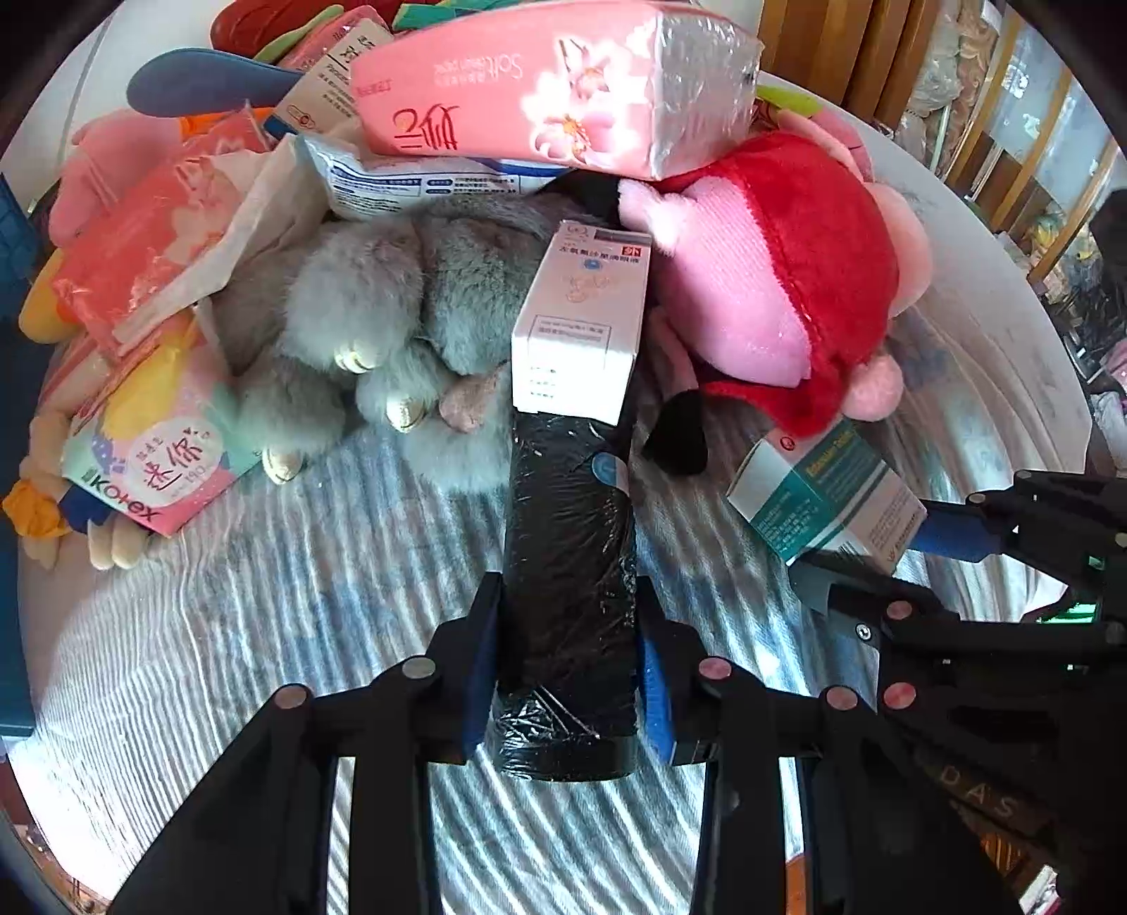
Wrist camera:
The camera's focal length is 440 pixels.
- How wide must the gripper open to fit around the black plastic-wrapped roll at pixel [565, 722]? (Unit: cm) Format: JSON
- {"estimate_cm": 3.4}
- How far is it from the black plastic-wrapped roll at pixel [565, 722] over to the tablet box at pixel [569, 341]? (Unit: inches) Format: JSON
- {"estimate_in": 3.9}
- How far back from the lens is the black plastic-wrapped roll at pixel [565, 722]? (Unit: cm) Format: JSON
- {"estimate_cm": 9.3}
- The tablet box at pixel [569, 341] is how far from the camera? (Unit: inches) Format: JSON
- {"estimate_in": 4.4}
